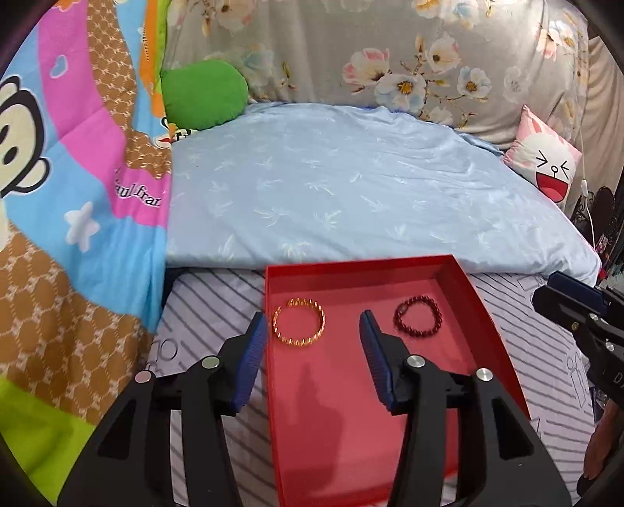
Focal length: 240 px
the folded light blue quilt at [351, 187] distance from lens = 40.0 centimeters
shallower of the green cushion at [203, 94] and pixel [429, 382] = pixel [429, 382]
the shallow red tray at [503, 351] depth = 17.8 centimeters
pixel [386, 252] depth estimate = 29.7 centimeters
